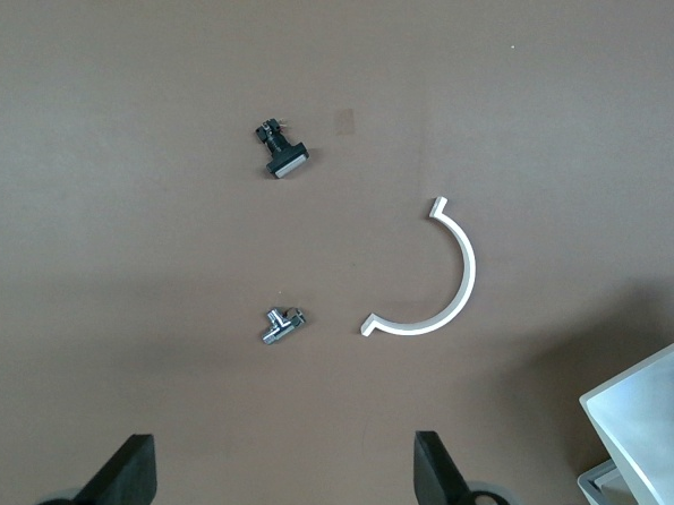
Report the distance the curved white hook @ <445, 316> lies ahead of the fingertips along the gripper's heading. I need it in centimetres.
Approximately 38.4 cm.

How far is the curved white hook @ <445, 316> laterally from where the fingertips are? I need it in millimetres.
About 173 mm right, I think.

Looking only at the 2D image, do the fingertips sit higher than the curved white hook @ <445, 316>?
No.

